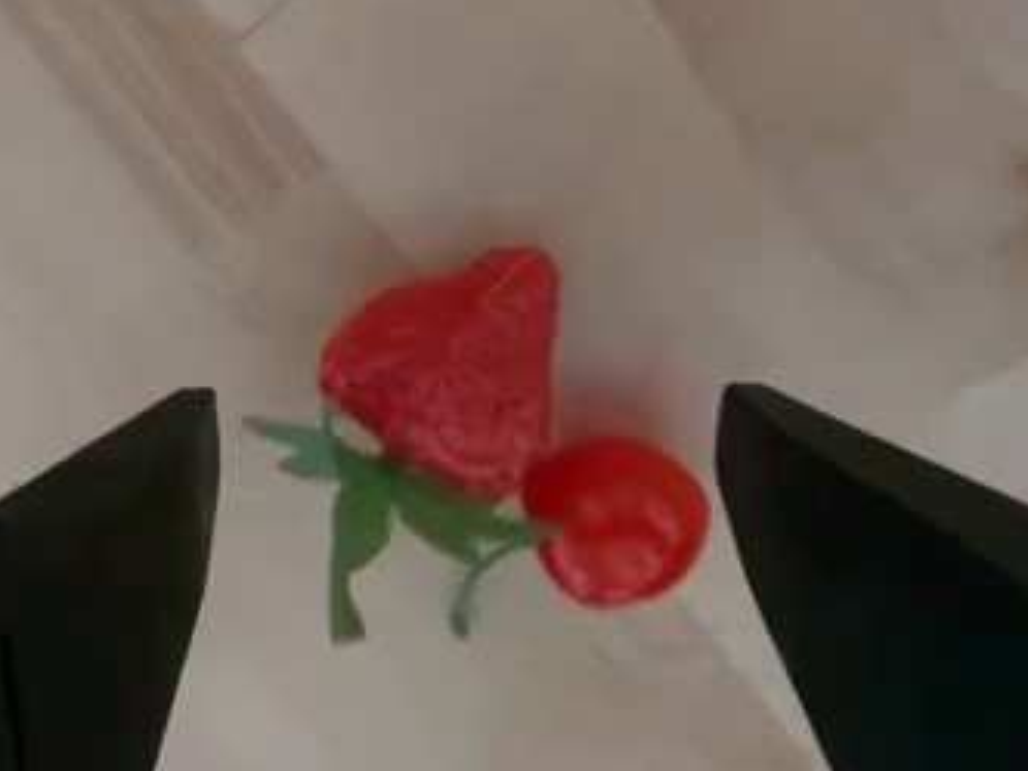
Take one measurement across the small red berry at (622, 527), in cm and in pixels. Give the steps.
True span ~ 2.3 cm
Edges: (594, 438), (645, 598)
Apparent span = sqrt((645 - 594)**2 + (598 - 438)**2) = 168 px
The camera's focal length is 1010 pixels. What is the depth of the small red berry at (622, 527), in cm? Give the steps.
Distance from the camera = focal length * true span / apparent span = 1010 * 2.3 / 168 = 13.8 cm
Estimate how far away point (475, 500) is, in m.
0.137
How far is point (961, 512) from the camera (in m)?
0.075
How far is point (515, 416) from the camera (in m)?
0.133
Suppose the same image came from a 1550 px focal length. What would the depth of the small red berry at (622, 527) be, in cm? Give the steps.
Distance from the camera = focal length * true span / apparent span = 1550 * 2.3 / 168 = 21.2 cm
